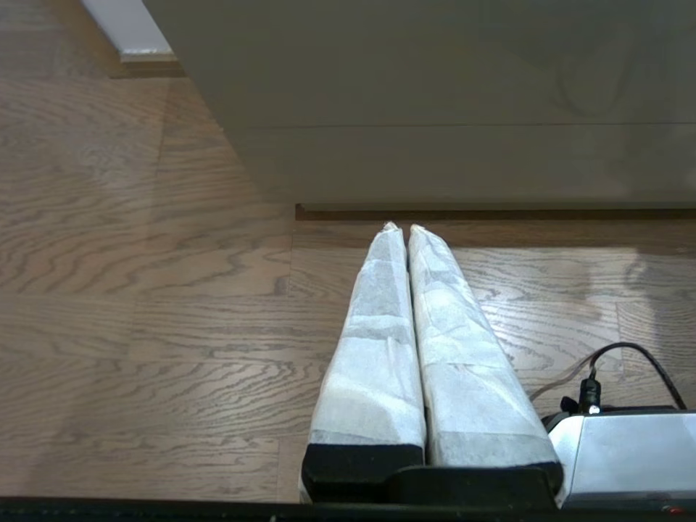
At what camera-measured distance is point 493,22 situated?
0.477 m

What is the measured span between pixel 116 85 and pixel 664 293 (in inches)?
49.31

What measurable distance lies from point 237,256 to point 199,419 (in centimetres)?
31.7

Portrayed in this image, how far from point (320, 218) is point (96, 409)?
21.98 inches

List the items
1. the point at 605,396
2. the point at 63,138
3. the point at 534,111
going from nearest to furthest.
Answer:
the point at 534,111 → the point at 605,396 → the point at 63,138

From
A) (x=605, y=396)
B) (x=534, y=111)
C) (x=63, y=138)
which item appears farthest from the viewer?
(x=63, y=138)

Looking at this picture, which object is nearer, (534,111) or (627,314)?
(534,111)

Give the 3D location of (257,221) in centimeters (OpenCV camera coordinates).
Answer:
(-18.4, -8.1, 98.1)

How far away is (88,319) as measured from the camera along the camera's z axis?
0.946 m

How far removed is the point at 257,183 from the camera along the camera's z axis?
81.1 centimetres

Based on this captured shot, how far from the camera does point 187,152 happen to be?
1.049 metres

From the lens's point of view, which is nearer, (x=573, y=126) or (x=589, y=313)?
(x=573, y=126)

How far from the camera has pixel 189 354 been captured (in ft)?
2.971

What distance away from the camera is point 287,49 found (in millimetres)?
526

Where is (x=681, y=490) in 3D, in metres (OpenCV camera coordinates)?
(0.405, 0.279, 0.550)

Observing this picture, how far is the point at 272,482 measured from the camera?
826 mm

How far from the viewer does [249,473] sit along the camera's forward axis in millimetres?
835

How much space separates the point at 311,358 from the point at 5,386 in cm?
60.6

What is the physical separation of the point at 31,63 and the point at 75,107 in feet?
0.605

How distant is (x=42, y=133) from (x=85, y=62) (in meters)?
0.199

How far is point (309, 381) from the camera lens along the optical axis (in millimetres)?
871

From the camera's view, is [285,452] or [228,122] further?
[285,452]

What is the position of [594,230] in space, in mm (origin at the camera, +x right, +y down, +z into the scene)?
(492, -61, 918)
